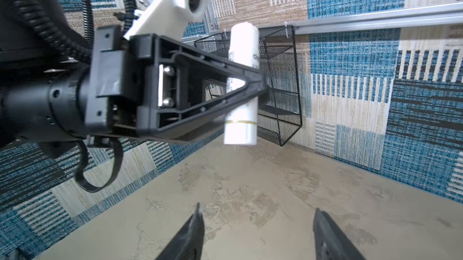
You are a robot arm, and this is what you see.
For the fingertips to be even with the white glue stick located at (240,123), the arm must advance 0.06 m.
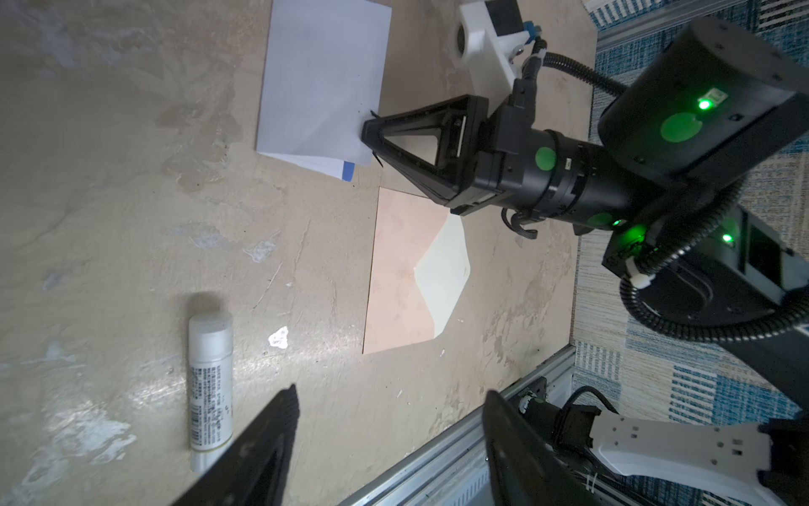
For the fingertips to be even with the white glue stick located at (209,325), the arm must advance 0.08 m.
